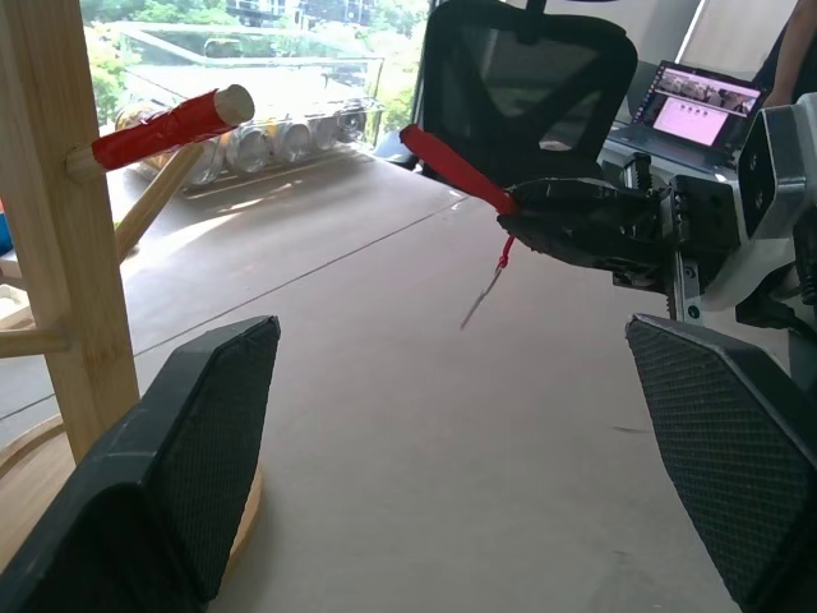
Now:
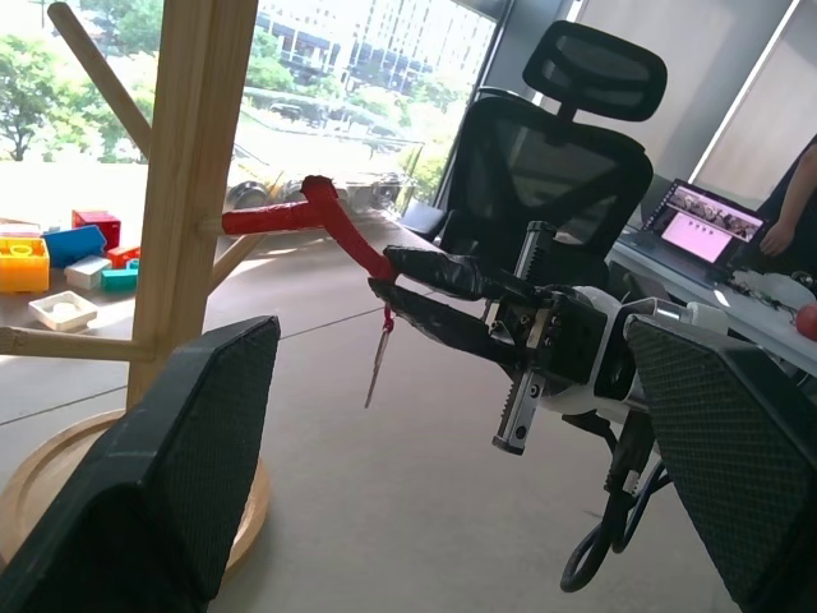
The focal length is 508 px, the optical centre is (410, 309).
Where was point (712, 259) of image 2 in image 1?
[710, 142]
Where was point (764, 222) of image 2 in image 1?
[761, 92]
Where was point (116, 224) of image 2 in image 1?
hidden
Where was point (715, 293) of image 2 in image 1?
[716, 176]
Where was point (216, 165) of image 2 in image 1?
[63, 69]
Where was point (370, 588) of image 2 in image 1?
[390, 555]
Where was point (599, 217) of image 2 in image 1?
[585, 117]
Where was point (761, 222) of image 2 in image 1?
[758, 93]
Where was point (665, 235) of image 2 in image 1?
[657, 125]
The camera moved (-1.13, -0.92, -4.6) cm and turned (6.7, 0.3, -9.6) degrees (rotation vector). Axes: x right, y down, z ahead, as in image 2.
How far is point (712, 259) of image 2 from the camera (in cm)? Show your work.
Same point in image 1: (710, 142)
Lens distortion: small
Corrected for the turn = (710, 142) rotated by (-6.7, -0.3, 9.6) degrees = (717, 256)
Parallax in x = 717 - 712 = 5 px, too small to triangulate
Depth by eye ≈ 161.6 cm
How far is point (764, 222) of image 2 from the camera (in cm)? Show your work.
Same point in image 1: (761, 92)
Lens distortion: small
Corrected for the turn = (761, 92) rotated by (-6.7, -0.3, 9.6) degrees = (770, 217)
Parallax in x = 770 - 764 = 6 px, too small to triangulate
Depth by eye ≈ 153.3 cm
